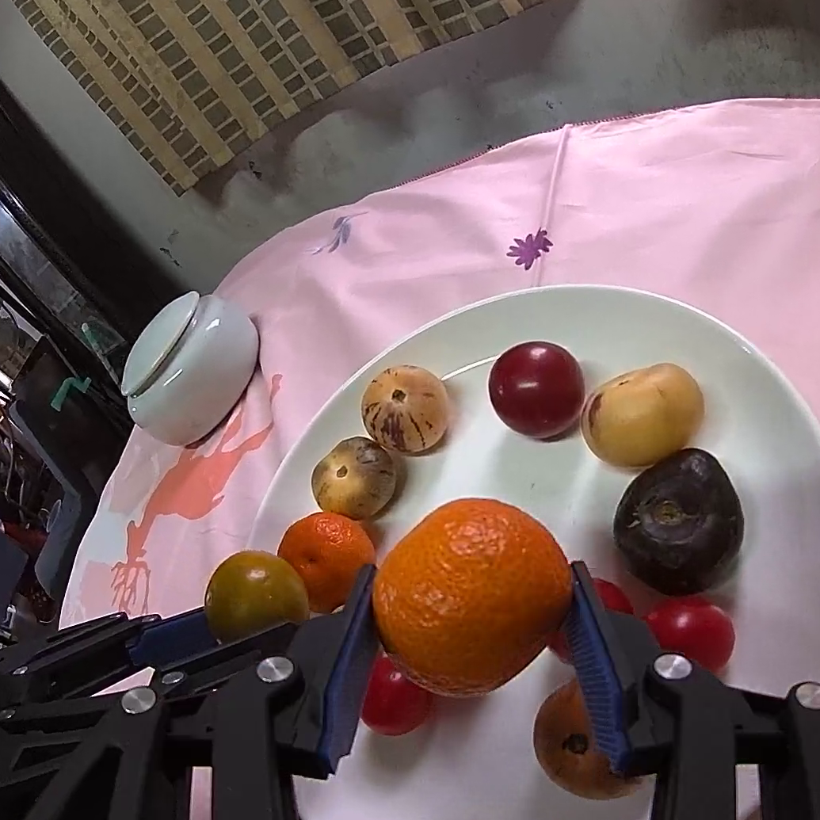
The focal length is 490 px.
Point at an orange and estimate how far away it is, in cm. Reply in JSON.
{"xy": [471, 594], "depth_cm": 9.3}
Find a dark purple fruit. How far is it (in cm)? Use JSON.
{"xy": [678, 520], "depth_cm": 14.8}
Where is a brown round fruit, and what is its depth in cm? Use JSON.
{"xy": [568, 755], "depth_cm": 11.9}
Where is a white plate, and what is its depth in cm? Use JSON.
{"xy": [449, 813], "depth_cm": 14.7}
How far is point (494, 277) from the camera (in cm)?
28.8
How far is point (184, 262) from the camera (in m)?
1.170
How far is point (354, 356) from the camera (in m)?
0.315
